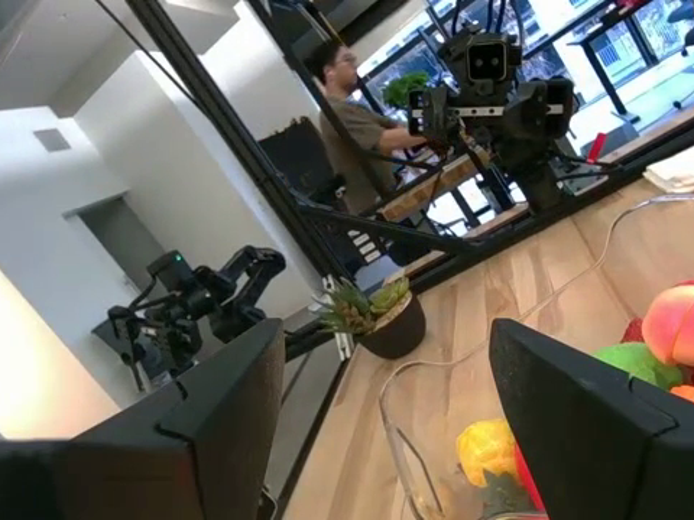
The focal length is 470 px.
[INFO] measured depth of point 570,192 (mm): 682
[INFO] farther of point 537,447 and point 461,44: point 461,44
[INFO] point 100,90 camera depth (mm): 3858
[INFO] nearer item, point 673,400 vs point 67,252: point 673,400
